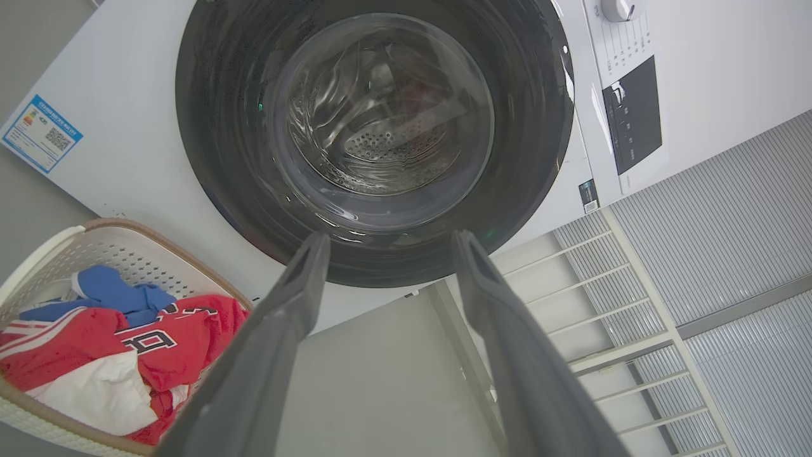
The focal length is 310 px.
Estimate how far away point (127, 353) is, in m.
0.356
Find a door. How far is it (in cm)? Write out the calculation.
Location: (216, 127)
Opposite edges: (183, 144), (565, 144)
Apparent span = 565 − 183 = 382 px
Real span ≈ 48.9 cm
Depth = focal length × real span / apparent span = 310 × 48.9 / 382 = 39.7 cm
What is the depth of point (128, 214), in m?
0.479
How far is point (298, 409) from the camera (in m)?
0.694
